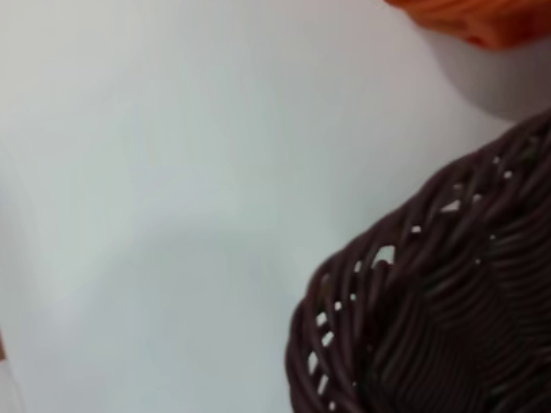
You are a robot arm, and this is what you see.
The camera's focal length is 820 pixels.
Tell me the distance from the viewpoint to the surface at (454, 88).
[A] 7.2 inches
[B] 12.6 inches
B
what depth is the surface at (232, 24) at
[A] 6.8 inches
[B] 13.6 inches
B
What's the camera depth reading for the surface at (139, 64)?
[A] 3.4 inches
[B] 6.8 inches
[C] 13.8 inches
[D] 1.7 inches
C
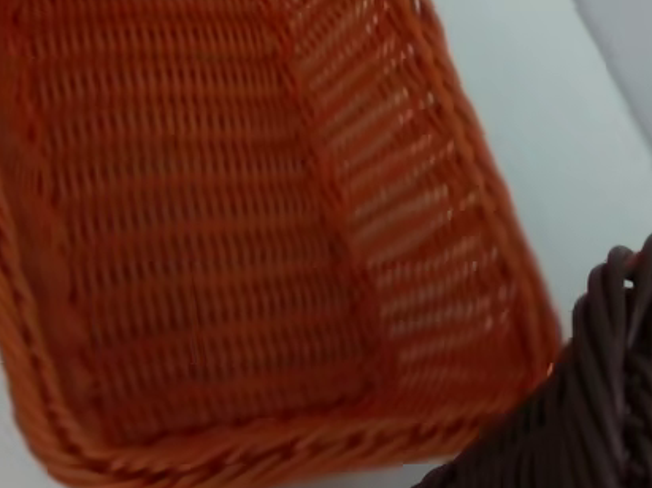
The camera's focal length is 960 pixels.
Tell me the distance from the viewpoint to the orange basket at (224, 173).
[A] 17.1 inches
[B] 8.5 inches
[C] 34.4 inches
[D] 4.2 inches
A
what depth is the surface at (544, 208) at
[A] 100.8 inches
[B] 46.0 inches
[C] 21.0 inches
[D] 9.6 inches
C
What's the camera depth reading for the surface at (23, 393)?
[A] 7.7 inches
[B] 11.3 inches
B
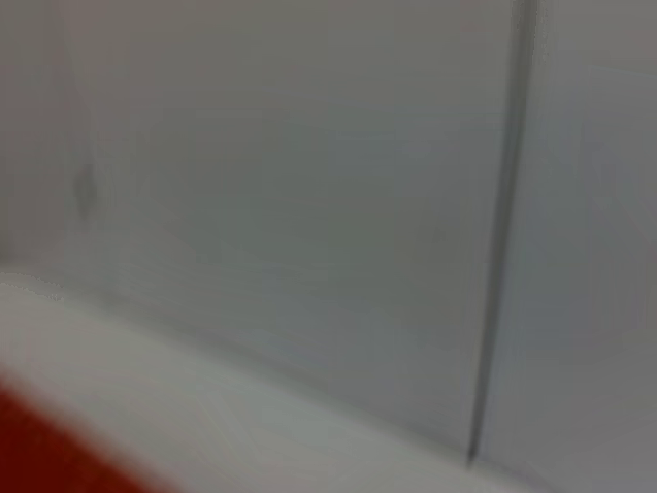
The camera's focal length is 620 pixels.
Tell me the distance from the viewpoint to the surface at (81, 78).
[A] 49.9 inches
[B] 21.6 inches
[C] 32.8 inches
B
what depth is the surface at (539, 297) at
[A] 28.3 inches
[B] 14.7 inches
B
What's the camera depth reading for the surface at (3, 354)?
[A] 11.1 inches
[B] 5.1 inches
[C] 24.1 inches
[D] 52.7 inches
C
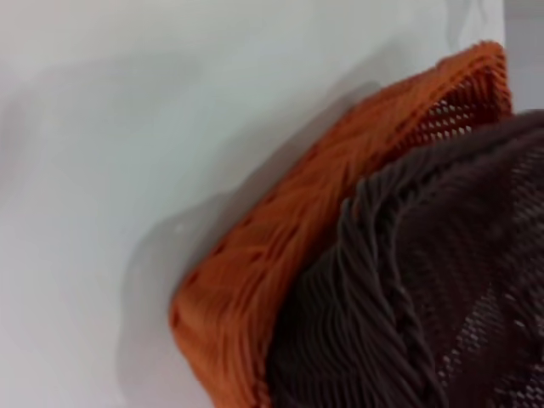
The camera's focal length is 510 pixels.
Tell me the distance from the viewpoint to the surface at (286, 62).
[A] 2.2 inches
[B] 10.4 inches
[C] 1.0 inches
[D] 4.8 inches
B
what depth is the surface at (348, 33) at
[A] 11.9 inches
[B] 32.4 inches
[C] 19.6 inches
A
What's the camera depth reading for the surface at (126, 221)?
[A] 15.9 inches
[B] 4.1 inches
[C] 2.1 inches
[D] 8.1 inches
D
